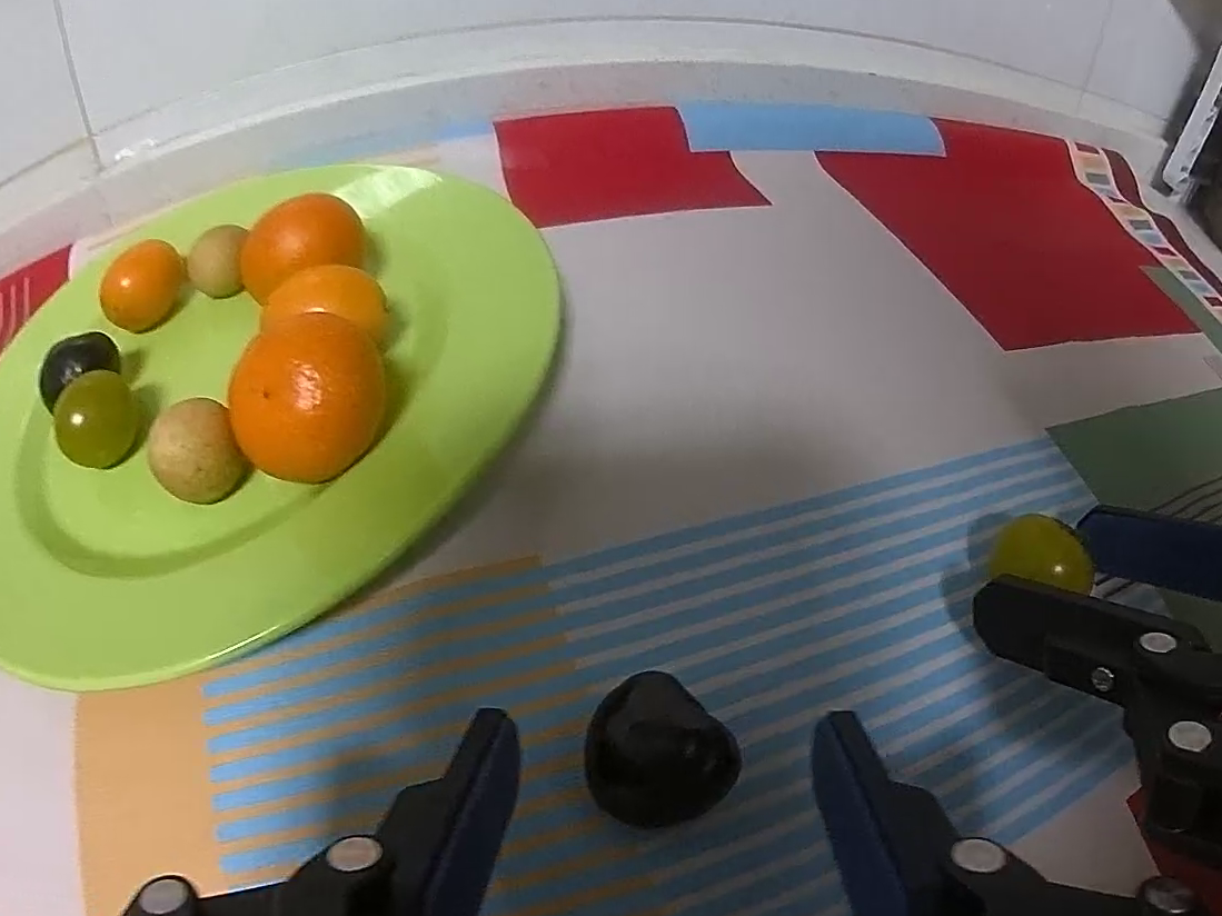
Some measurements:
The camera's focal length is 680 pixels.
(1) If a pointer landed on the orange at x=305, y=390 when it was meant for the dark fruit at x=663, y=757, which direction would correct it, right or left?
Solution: right
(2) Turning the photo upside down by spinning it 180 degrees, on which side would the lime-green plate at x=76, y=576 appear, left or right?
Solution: right
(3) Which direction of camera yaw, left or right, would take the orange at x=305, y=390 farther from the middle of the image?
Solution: right
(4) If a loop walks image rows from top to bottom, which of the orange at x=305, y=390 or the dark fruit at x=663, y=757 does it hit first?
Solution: the orange
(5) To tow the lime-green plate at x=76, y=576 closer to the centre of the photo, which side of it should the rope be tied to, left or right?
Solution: right
